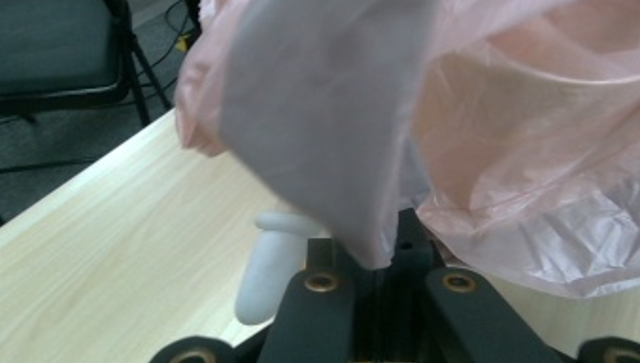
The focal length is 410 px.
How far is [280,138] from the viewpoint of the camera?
0.256 feet

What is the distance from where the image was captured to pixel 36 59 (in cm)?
88.3

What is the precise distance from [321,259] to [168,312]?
0.993 ft

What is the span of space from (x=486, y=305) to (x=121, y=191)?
420 mm

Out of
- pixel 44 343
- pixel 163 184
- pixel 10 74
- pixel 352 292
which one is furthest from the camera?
pixel 10 74

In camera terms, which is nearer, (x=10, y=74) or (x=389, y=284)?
(x=389, y=284)

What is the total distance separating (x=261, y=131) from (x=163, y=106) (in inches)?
57.22

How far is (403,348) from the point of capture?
0.081 m

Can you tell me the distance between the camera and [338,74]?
0.238 feet

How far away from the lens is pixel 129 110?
1.405 metres

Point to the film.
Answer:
(342,154)

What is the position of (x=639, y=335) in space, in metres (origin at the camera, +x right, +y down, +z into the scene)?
(0.294, 0.142, 0.366)

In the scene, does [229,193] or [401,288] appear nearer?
[401,288]

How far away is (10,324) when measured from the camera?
13.02 inches

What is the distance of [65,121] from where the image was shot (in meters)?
1.347

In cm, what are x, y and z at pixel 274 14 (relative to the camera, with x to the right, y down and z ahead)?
(-0.8, -3.0, 7.3)

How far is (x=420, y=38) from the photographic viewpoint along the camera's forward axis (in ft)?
0.225

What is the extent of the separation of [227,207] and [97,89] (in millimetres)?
634
